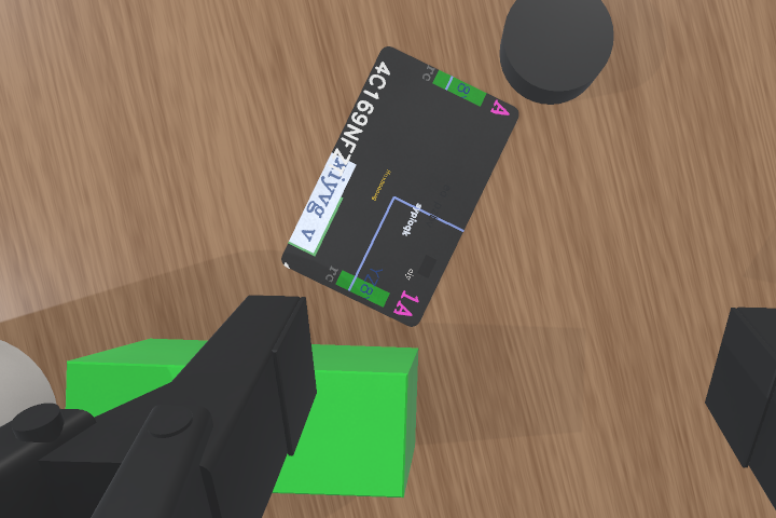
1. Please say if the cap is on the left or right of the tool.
Right
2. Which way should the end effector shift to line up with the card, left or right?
Left
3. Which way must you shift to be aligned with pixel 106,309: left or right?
Left
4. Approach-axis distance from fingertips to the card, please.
10.4 cm
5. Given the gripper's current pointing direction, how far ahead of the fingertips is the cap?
10.9 cm
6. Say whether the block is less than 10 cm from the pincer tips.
Yes
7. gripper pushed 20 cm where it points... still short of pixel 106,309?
No
